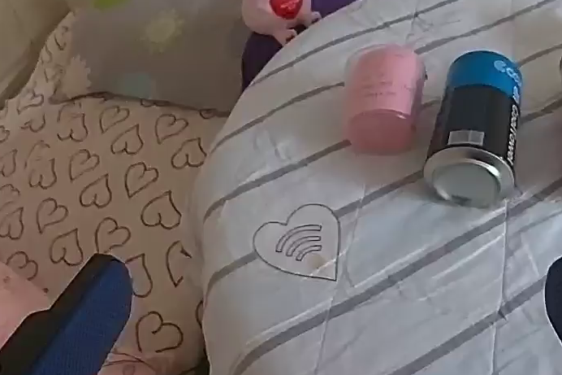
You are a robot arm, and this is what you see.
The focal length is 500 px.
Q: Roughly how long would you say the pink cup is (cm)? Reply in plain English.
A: 8.8 cm, roughly.
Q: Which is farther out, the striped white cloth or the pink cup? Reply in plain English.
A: The pink cup, by depth.
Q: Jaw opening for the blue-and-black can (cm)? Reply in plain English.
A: roughly 5.9 cm
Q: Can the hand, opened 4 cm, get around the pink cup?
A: No.
